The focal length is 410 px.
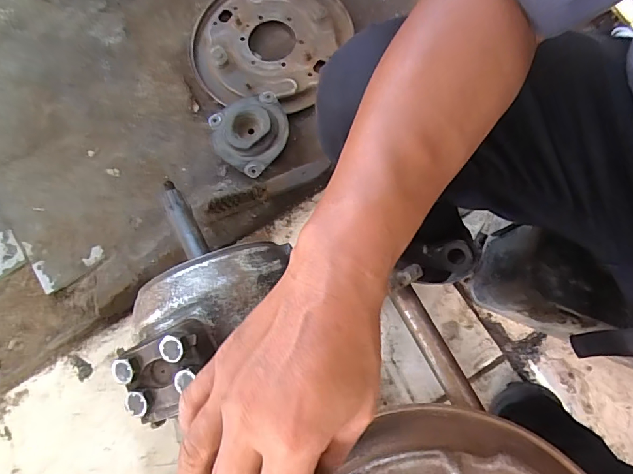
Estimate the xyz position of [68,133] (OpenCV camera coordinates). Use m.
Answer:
(-0.455, -0.190, 0.743)

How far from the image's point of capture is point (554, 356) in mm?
681

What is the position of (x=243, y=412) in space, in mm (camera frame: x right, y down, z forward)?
(-34, 82, 194)

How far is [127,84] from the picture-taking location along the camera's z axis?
2.536 feet

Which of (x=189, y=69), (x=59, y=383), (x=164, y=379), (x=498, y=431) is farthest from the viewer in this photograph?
(x=189, y=69)

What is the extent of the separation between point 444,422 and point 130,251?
567 mm

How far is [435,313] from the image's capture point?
69.9 cm

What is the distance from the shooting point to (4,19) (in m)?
0.800

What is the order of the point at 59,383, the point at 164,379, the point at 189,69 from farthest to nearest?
the point at 189,69, the point at 59,383, the point at 164,379

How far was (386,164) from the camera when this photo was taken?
219 millimetres

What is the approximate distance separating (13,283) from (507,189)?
0.777 meters

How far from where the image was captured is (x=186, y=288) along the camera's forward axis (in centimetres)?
33.1

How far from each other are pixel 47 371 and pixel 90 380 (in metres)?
0.073

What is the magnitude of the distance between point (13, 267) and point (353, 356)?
2.424 feet

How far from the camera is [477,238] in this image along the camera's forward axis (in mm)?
719

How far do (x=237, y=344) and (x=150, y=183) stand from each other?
588mm

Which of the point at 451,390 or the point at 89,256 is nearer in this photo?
the point at 451,390

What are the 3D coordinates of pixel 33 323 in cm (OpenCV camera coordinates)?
(-48.5, 14.8, 70.0)

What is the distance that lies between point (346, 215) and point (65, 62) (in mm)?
821

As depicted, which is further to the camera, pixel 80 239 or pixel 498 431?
pixel 80 239

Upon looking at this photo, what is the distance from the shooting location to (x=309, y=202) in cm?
73.7

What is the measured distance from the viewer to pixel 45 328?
0.698m
